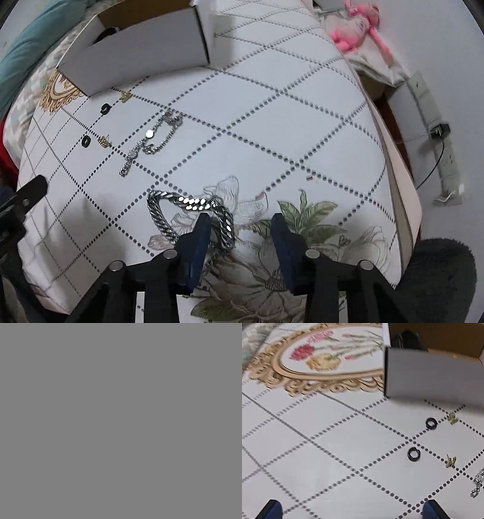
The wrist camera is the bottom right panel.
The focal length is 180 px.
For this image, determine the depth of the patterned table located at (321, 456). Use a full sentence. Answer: The patterned table located at (321, 456) sits 16.7 cm from the camera.
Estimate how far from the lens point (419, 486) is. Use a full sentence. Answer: Point (419, 486) sits 14.7 cm from the camera.
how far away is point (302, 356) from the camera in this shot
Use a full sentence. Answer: Point (302, 356) appears at a camera distance of 26.0 cm.
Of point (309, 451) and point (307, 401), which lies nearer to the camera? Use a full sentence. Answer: Point (309, 451) and point (307, 401) differ in depth, and the closer of them is point (309, 451).
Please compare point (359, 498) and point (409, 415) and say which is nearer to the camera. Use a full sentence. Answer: The nearer to the camera, of point (359, 498) and point (409, 415), is point (359, 498).
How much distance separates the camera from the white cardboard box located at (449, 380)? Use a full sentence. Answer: The white cardboard box located at (449, 380) has a depth from the camera of 16.3 cm.
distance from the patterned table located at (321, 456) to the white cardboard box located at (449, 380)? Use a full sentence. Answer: Measured point to point, the patterned table located at (321, 456) and the white cardboard box located at (449, 380) are 15.4 cm apart.
